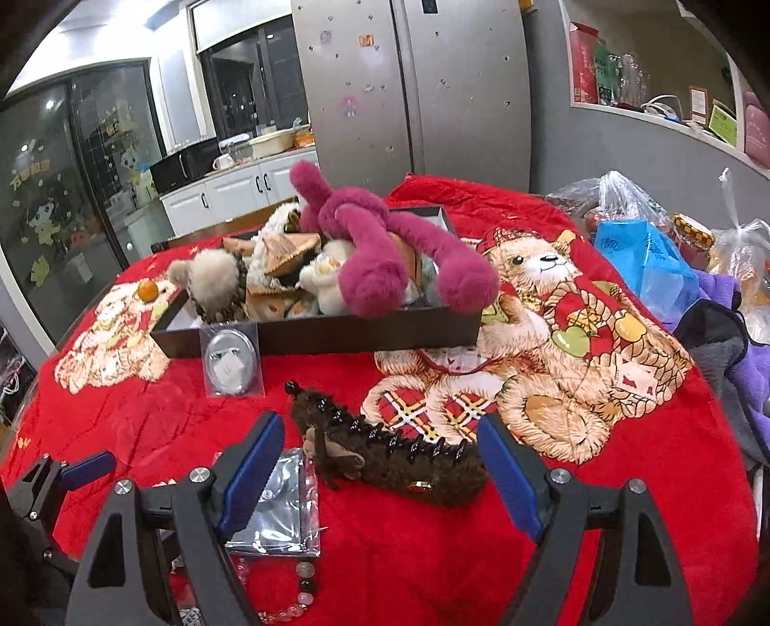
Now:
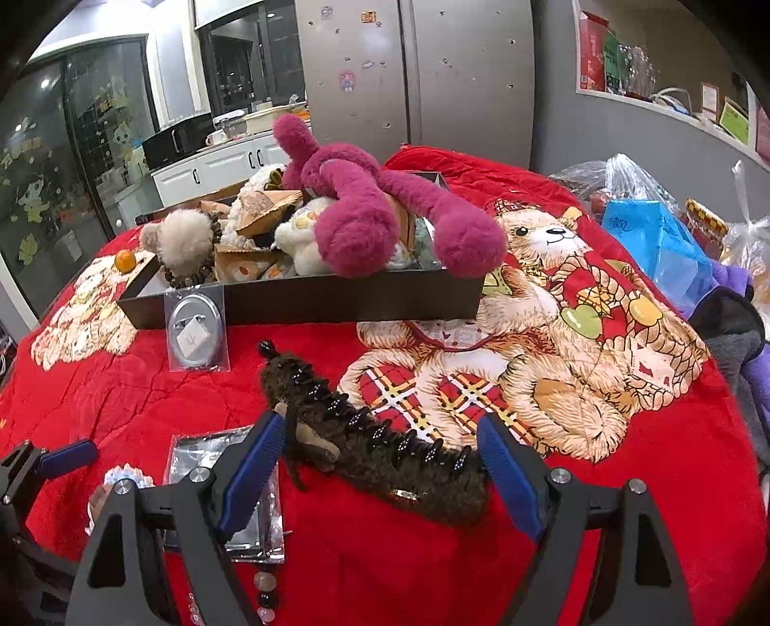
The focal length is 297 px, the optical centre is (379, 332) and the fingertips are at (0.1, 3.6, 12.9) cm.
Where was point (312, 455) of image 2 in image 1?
[341, 465]
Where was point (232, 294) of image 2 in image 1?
[264, 331]
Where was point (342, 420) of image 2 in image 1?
[363, 434]
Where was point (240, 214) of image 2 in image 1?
[264, 255]
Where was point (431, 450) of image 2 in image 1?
[437, 447]
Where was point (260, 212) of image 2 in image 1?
[284, 255]
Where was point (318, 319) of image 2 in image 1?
[341, 350]
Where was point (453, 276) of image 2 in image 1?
[454, 312]
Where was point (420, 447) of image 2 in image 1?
[428, 445]
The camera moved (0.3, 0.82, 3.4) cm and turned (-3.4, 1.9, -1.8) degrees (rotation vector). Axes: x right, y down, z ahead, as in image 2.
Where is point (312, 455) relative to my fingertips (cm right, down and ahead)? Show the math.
Match in image 1: (341, 465)
Lens distortion: too large to triangulate
Depth by eye ≈ 12.4 cm
Right of the camera ≈ -3.0 cm
Down from the camera ≈ 5.5 cm
From the fingertips = (right, down, depth) - fingertips = (-3.0, 5.5, 12.4) - (0.1, 3.6, 12.9) = (-3.1, 1.9, -0.5) cm
Between the fingers? maybe
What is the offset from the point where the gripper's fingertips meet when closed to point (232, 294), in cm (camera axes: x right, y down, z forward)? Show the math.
Match in image 1: (264, 331)
Lens distortion: too large to triangulate
Depth by eye ≈ 18.7 cm
Right of the camera ≈ -10.2 cm
Down from the camera ≈ -2.7 cm
From the fingertips = (right, down, depth) - fingertips = (-10.2, -2.7, 18.7) - (0.1, 3.6, 12.9) = (-10.3, -6.3, 5.8) cm
Between the fingers? no
